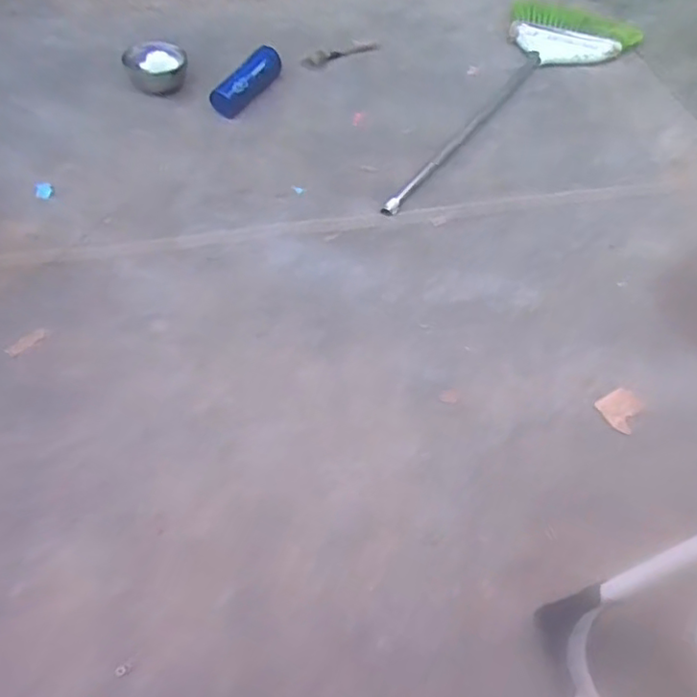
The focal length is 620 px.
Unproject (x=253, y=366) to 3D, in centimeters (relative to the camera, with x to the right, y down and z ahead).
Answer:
(-13.1, 2.5, 86.3)

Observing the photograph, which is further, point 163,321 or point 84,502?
point 163,321

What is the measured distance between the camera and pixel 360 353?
878 mm

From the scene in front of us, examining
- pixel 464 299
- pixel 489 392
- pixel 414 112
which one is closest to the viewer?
pixel 489 392

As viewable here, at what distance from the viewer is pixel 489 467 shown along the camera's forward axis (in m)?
0.770

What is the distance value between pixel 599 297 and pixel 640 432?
0.218m

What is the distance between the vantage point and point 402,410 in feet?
2.703

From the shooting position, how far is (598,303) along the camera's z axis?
0.911m

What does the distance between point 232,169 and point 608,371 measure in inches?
28.27

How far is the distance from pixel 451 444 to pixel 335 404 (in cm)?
15.9

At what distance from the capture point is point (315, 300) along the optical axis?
0.942 m

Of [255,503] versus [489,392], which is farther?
[489,392]

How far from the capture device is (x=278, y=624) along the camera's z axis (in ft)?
2.172

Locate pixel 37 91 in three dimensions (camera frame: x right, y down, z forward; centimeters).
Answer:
(-59.9, -49.5, 120.4)

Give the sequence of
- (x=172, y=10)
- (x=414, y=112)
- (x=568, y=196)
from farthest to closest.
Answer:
1. (x=172, y=10)
2. (x=414, y=112)
3. (x=568, y=196)

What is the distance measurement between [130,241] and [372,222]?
390mm

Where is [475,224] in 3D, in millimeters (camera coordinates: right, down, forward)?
(207, -203, 1016)

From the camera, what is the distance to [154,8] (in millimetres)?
1378

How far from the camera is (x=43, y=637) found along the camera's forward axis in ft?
2.154

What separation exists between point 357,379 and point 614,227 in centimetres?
50.6

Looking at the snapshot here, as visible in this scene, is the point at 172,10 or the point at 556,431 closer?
the point at 556,431

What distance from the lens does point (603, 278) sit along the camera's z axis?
938 millimetres

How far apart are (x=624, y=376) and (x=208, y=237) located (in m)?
0.657
